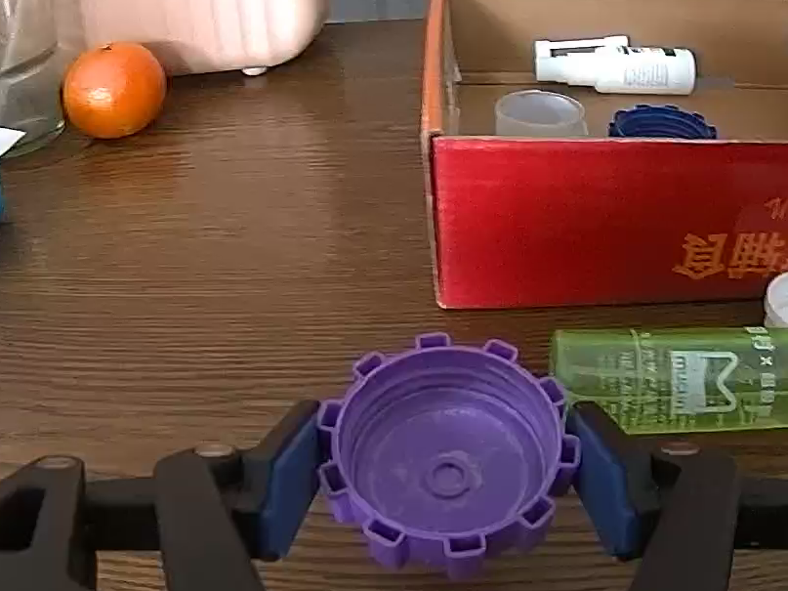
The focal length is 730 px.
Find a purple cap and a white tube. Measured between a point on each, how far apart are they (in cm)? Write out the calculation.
Purple cap: pixel (450, 453), depth ~ 14.8 cm
White tube: pixel (616, 64), depth ~ 42.3 cm
Gap in the image plane ~ 18.0 cm
Depth gap = 42.3 - 14.8 = 27.5 cm
Distance = sqrt(gap in the image plane**2 + depth gap**2) = sqrt(18.0**2 + 27.5**2) = 32.9 cm
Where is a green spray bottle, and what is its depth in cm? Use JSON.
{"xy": [689, 380], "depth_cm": 20.0}
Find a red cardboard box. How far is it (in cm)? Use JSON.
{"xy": [748, 224], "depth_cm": 24.6}
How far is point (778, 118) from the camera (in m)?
0.413
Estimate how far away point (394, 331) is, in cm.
26.4
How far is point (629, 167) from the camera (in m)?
0.232
